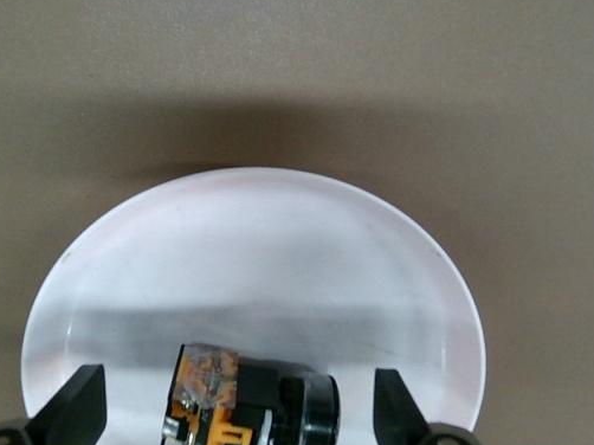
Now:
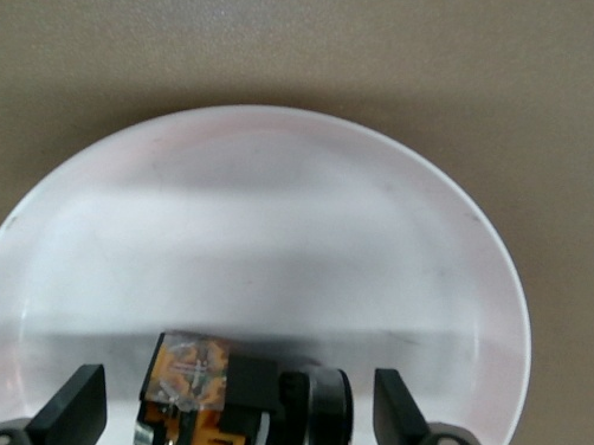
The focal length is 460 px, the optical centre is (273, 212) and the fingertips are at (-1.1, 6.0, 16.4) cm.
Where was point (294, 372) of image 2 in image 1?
[291, 377]
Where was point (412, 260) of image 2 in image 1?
[389, 286]
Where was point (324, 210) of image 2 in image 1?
[317, 245]
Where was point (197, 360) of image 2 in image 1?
[212, 367]
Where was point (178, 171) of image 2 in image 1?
[197, 213]
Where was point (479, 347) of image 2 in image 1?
[446, 357]
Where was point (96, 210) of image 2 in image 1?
[130, 244]
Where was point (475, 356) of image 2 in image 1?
[442, 364]
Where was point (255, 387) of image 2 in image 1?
[259, 389]
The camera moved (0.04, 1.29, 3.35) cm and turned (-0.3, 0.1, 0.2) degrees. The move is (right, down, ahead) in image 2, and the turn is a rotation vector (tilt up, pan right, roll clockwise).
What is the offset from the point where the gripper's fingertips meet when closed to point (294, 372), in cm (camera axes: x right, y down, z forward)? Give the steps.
Match in image 1: (291, 377)
Lens distortion: small
Without the rotation = (291, 377) rotated by (0.3, -0.1, -0.2) degrees = (291, 374)
Parallax in x = 291 - 294 = -3 px, too small to triangulate
Depth ≈ 15.6 cm
Right of the camera = (x - centre x) × depth / focal length = (294 - 273) × 15.6 / 460 = 0.7 cm
Down from the camera = (y - centre y) × depth / focal length = (372 - 212) × 15.6 / 460 = 5.4 cm
From the fingertips = (right, down, depth) - fingertips = (0.7, 5.4, 15.6) - (-1.1, 6.0, 16.4) = (1.8, -0.6, -0.8) cm
Between the fingers? yes
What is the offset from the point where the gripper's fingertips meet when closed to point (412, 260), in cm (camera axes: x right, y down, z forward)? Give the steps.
Match in image 1: (389, 286)
Lens distortion: small
Without the rotation = (389, 286) rotated by (0.3, -0.1, -0.2) degrees = (388, 283)
Parallax in x = 388 - 412 = -24 px
Pixels from centre = 388 - 273 = 115 px
Depth = (focal length × move right - pixels from centre × move ahead) / parallax = (460 × 0.04 - 115 × 3.35) / (-24) = (18.4 - 385.25) / (-24) = -366.85 / (-24) = 15.3 cm
Right of the camera = (x - centre x) × depth / focal length = (412 - 273) × 15.3 / 460 = 4.6 cm
Down from the camera = (y - centre y) × depth / focal length = (260 - 212) × 15.3 / 460 = 1.6 cm
From the fingertips = (right, down, depth) - fingertips = (4.6, 1.6, 15.3) - (-1.1, 6.0, 16.4) = (5.7, -4.4, -1.1) cm
Between the fingers? no
